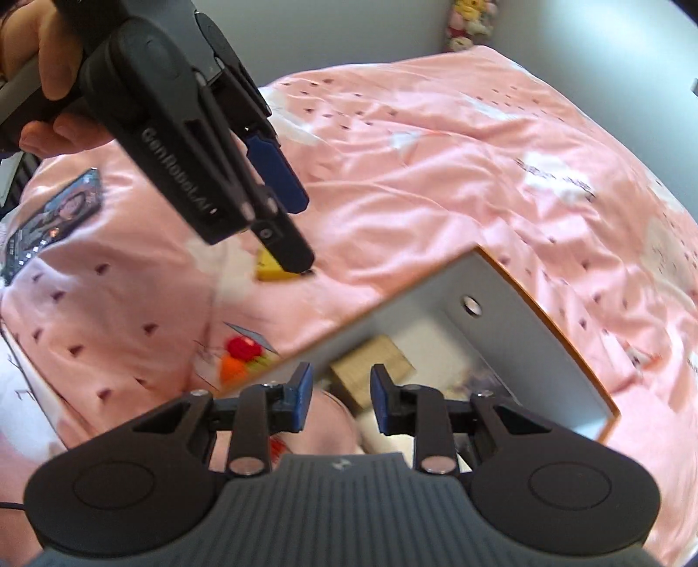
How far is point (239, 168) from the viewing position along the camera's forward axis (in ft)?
0.36

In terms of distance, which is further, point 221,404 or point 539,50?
point 539,50

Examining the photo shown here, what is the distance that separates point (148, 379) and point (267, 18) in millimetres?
1506

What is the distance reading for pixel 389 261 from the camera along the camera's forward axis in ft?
1.20

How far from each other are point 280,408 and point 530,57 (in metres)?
2.12

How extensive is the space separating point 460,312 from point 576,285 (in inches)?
8.42

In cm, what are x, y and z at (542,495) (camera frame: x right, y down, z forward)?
(3.6, 3.6, 4.3)

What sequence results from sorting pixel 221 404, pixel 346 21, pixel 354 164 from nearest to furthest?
pixel 221 404, pixel 354 164, pixel 346 21

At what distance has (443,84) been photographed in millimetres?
658

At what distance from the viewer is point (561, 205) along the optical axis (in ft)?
1.45

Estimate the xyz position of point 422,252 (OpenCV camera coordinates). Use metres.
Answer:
(0.090, -0.046, 0.365)

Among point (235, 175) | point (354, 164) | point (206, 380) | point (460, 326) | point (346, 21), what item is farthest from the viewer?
point (346, 21)

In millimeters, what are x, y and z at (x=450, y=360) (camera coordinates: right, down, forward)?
(114, 71, 331)

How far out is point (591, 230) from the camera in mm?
400

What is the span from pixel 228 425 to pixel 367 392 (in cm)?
18.7

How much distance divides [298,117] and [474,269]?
397mm

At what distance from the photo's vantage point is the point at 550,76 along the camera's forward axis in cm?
125.6

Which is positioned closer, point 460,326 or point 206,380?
point 206,380

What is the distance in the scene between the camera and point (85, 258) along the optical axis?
0.23 m

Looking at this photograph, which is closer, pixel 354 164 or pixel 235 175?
pixel 235 175

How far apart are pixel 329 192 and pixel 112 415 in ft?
1.13

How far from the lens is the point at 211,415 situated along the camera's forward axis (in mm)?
81

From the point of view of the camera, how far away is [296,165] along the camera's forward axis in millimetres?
410
